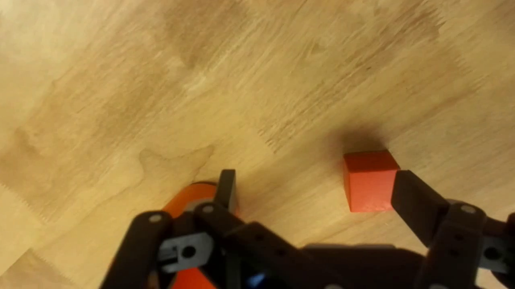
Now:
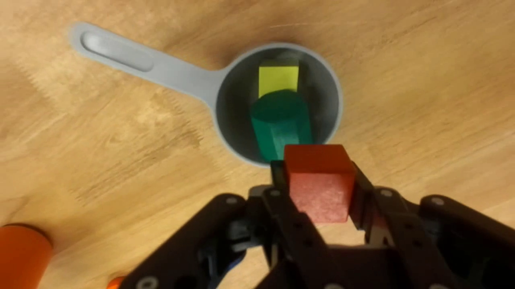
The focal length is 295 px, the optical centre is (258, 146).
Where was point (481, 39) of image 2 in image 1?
out of view
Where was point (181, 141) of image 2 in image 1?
[410, 33]
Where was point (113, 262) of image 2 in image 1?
[306, 230]
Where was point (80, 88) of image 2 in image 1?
out of view
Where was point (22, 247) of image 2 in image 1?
hidden
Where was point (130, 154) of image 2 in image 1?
[337, 67]
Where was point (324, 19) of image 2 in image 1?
out of view
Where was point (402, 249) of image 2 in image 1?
on the gripper
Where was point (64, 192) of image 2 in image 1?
[253, 134]
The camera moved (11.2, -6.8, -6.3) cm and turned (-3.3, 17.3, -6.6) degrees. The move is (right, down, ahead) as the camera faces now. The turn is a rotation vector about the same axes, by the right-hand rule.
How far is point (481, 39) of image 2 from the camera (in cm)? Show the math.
Same point in image 1: out of view, so can't triangulate
Estimated depth ≈ 24.4 cm
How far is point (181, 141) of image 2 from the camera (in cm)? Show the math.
Same point in image 1: (410, 33)
Lens distortion: small
With the camera's turn undone = (410, 33) rotated by (3.3, -17.3, 6.6) degrees = (323, 38)
Parallax in x = 323 − 181 = 142 px
Pixels from centre = 323 − 258 = 65 px
Depth = (focal length × move right − pixels from centre × move ahead) ÷ parallax = (295 × 11.2 − 65 × (-6.3)) ÷ 142 = (3304 − (-409.5)) ÷ 142 = 3713.5 ÷ 142 = 26.2 cm
